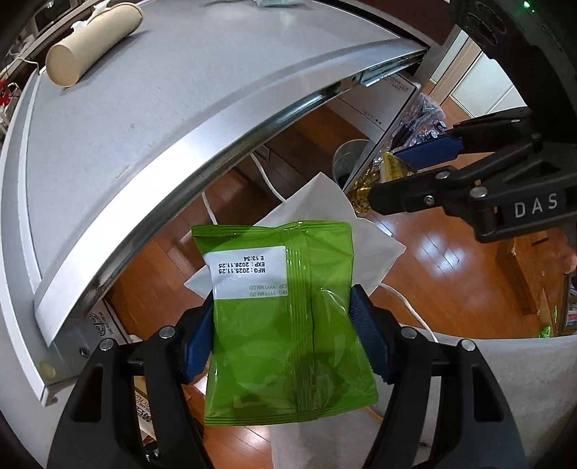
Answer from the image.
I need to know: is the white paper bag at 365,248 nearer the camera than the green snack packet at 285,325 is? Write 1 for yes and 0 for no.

0

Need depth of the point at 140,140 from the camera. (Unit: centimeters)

7.4 cm

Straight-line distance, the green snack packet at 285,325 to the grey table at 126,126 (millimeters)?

121 mm

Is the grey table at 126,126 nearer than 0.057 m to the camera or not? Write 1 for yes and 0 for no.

0

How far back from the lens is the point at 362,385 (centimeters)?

8.2 cm

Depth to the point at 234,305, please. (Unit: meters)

0.091 m

